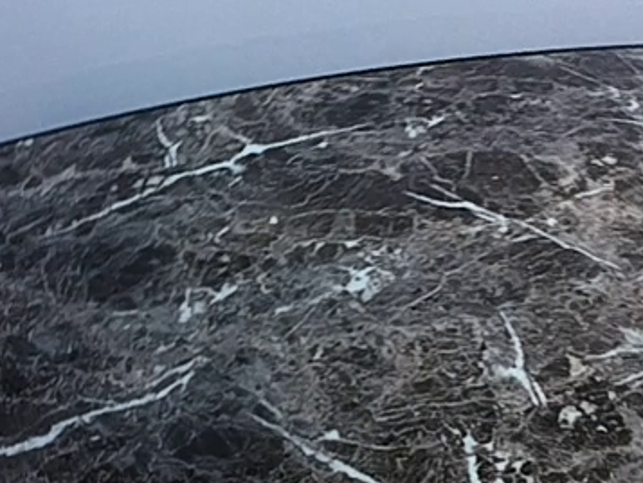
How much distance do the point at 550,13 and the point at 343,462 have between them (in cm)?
53.4

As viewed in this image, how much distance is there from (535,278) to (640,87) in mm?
317

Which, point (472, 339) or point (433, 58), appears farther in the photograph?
point (433, 58)

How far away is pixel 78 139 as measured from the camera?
527 mm

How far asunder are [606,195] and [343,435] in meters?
0.298

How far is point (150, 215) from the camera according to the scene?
1.503 feet

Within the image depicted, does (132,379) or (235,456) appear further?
(132,379)

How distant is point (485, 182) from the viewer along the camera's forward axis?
0.479 metres

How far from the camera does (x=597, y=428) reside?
13.24 inches

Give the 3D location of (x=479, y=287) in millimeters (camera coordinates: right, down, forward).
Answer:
(108, 30, 409)

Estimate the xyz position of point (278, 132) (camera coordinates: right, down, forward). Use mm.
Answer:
(-36, -93, 523)

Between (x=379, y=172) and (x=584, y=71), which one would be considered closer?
(x=379, y=172)

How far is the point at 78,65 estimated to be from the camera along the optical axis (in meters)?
0.531

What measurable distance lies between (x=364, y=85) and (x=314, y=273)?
0.762 ft

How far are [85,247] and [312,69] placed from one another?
29.7 centimetres

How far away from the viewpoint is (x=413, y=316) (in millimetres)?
394

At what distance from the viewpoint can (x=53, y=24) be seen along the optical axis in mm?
495

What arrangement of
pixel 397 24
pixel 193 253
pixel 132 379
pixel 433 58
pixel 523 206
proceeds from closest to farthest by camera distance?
pixel 132 379 → pixel 193 253 → pixel 523 206 → pixel 397 24 → pixel 433 58

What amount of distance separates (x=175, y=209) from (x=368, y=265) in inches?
6.06

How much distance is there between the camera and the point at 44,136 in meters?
0.538

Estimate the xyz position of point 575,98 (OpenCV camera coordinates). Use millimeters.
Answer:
(252, -141, 566)

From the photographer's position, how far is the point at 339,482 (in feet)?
1.041

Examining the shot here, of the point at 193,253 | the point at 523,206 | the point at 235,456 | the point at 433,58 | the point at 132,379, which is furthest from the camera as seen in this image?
the point at 433,58
